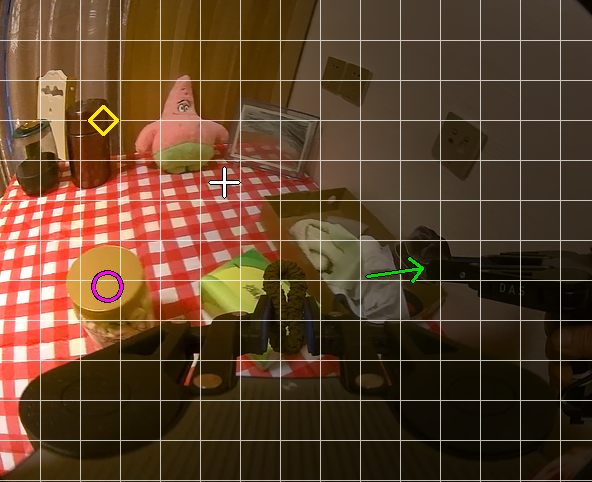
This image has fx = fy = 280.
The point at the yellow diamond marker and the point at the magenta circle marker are 44.1 cm apart.
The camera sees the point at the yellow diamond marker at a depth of 46.8 cm.
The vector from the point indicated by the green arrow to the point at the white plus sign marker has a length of 52.4 cm.
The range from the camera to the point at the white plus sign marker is 64.3 cm.
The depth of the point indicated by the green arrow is 21.9 cm.
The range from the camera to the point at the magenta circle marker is 23.4 cm.
